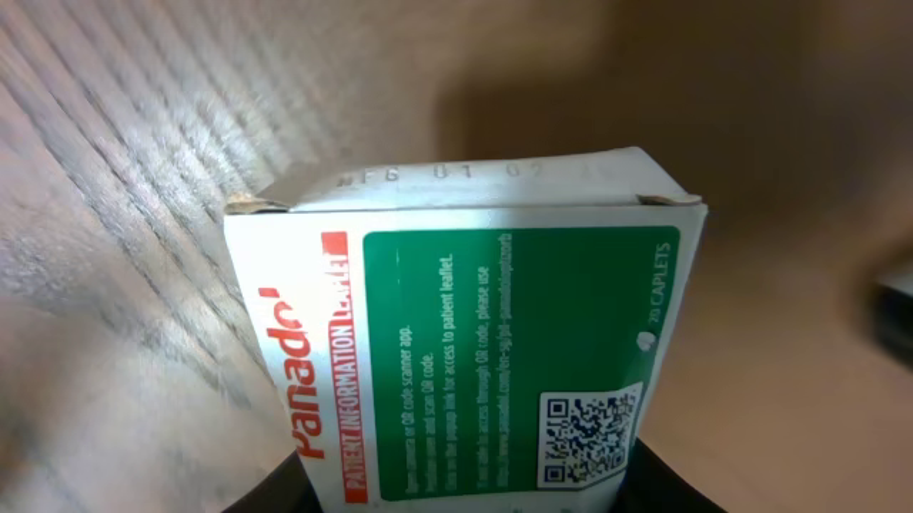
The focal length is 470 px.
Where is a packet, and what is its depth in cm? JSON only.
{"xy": [464, 285], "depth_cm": 5.1}
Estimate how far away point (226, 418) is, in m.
0.140
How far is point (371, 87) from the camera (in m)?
0.110
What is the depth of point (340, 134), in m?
0.113
